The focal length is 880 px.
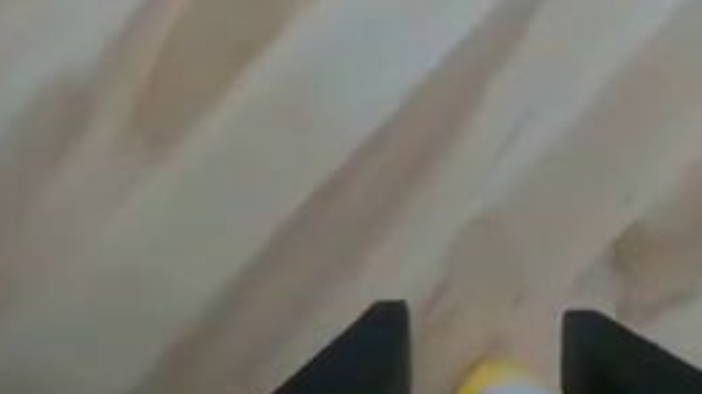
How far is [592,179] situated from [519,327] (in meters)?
0.059

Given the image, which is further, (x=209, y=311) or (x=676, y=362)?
(x=209, y=311)

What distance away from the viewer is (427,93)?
298 mm

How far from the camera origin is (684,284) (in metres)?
0.315

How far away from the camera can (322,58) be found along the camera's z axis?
0.964ft

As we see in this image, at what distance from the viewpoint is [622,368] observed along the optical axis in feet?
0.279

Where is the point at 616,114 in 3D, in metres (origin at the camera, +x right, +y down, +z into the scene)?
(0.095, -0.029, 0.305)

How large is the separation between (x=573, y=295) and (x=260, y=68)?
0.447 ft

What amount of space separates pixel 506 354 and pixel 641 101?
0.103 metres

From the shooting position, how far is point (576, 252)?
0.310m

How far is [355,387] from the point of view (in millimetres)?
81

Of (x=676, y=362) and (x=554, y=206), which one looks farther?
(x=554, y=206)

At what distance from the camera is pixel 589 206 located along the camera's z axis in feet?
1.012

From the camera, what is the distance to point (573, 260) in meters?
0.310

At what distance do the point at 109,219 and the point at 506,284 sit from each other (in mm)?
138

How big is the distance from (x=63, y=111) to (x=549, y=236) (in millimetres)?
170

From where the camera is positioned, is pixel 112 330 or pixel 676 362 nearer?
pixel 676 362

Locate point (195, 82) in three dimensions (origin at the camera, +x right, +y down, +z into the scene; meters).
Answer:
(-0.050, -0.038, 0.291)

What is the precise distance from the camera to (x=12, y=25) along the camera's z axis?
11.17 inches

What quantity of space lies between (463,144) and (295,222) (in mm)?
63

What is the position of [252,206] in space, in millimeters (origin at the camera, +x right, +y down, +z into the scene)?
(-33, 3, 298)
